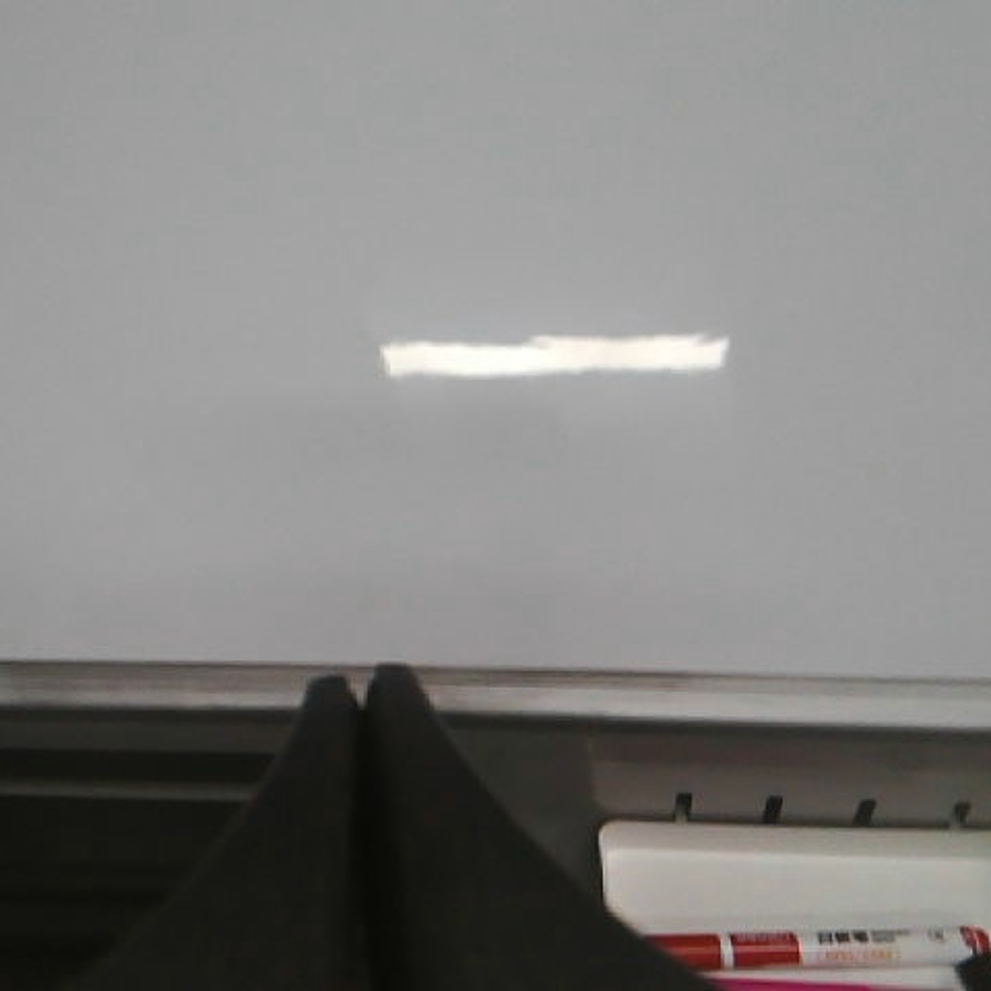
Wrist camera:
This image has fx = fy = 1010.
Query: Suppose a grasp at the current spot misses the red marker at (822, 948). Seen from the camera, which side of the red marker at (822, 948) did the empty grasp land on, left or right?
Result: Left
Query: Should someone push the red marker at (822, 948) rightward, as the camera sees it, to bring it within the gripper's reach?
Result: No
